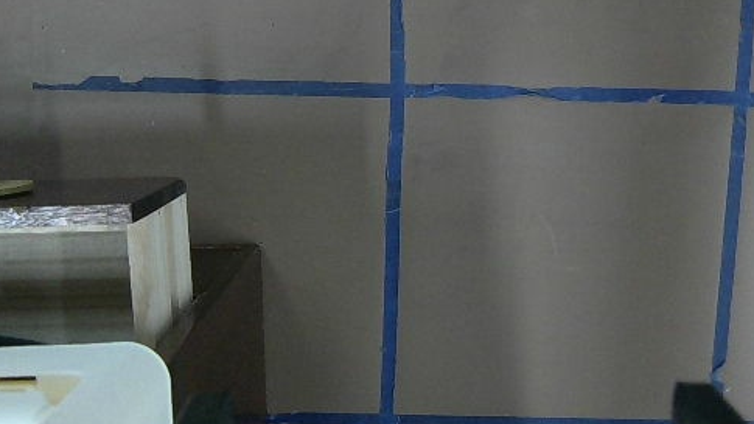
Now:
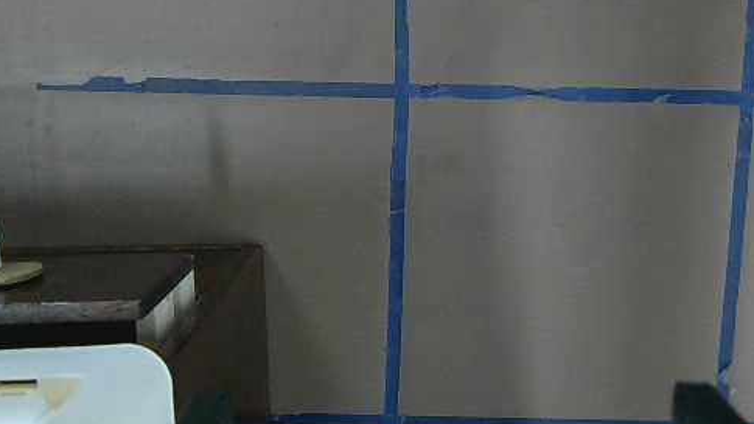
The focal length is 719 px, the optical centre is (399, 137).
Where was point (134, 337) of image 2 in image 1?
[132, 334]
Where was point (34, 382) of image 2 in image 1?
[34, 379]
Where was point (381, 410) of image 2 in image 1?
[377, 409]
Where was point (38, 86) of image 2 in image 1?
[35, 85]
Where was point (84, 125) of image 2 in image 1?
[81, 124]
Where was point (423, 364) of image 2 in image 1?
[419, 362]
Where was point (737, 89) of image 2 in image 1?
[731, 89]
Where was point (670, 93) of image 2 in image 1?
[665, 93]
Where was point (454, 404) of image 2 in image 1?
[450, 403]
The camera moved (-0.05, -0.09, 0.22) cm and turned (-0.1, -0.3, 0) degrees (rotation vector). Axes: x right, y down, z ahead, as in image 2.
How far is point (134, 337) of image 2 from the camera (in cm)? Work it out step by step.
Match in image 1: (132, 334)
Lens distortion: small
Corrected for the turn = (132, 334) rotated by (0.1, 0.3, 0) degrees = (136, 332)
Parallax in y = 332 − 337 = -5 px, too small to triangulate
Depth ≈ 32.0 cm
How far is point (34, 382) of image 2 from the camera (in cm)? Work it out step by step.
Match in image 1: (34, 379)
Lens distortion: small
Corrected for the turn = (34, 379) rotated by (0.1, 0.3, 0) degrees = (39, 377)
Parallax in x = 39 − 34 = 5 px, too small to triangulate
Depth ≈ 26.7 cm
